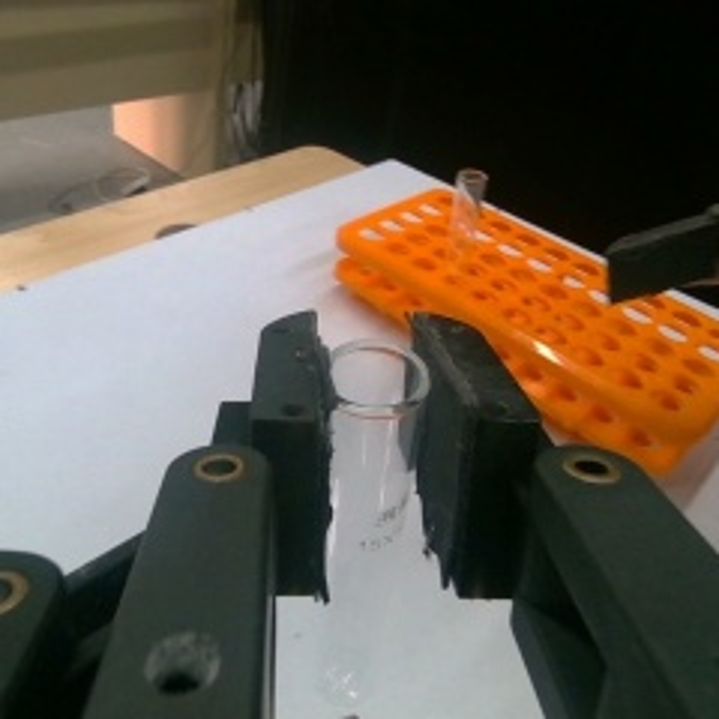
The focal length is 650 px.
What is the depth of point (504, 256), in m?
0.43
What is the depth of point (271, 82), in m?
1.47
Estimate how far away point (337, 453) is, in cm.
9.3
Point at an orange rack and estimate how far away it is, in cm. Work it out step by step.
Location: (633, 366)
Opposite edges: (347, 225), (717, 414)
Apparent size = sqrt((717 - 347)^2 + (414 - 225)^2) = 415 px
Actual size ≈ 24.1 cm
Distance = focal length * actual size / apparent size = 650 * 24.1 / 415 = 37.7 cm
